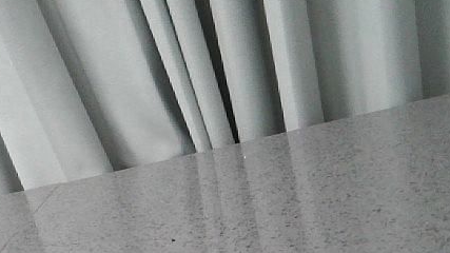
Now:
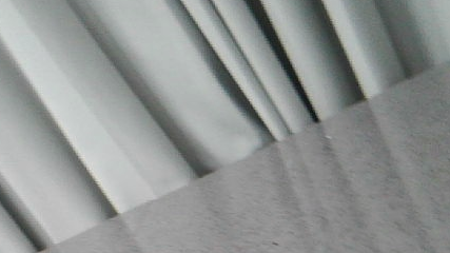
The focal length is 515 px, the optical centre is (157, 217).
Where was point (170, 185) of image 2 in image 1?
[83, 171]
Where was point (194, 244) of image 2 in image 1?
[93, 229]
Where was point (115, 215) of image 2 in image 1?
[19, 190]
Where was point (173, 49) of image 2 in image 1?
[116, 36]
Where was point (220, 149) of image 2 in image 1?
[142, 149]
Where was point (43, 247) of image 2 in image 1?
out of view
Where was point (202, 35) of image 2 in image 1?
[148, 31]
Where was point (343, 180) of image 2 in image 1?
[249, 196]
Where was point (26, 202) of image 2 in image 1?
out of view
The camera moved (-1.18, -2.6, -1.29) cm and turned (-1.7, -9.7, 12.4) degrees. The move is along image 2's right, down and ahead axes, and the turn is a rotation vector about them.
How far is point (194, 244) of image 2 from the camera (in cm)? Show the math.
Same point in image 1: (93, 229)
Lens distortion: small
Without the rotation = (93, 229) rotated by (1.7, 9.7, -12.4) degrees = (182, 218)
Disparity in y = 218 - 244 = -26 px
Pixels from centre = 218 - 217 = 1 px
Depth = (focal length * move down - pixels from centre * move ahead) / disparity = (515 * (-2.6) - 1 * (-1.29)) / (-26) = (-1339 - (-1.29)) / (-26) = -1337.71 / (-26) = 51.5 cm
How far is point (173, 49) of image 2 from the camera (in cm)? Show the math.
Same point in image 1: (116, 36)
Lens distortion: small
Without the rotation = (116, 36) rotated by (1.7, 9.7, -12.4) degrees = (163, 24)
Disparity in y = 24 - 49 = -25 px
Pixels from centre = 24 - 217 = -193 px
Depth = (focal length * move down - pixels from centre * move ahead) / disparity = (515 * (-2.6) - (-193) * (-1.29)) / (-25) = (-1339 - 248.97) / (-25) = -1587.97 / (-25) = 63.5 cm
